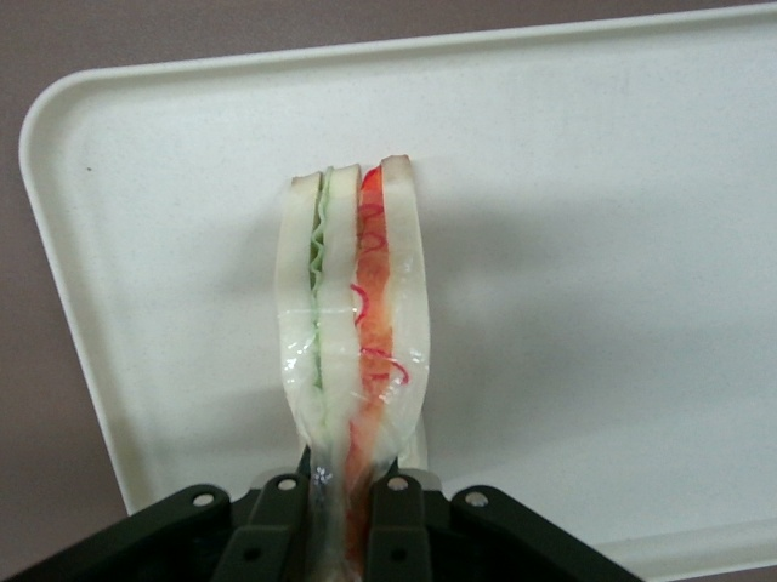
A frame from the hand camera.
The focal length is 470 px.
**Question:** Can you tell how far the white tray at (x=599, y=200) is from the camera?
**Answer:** 7.8 inches.

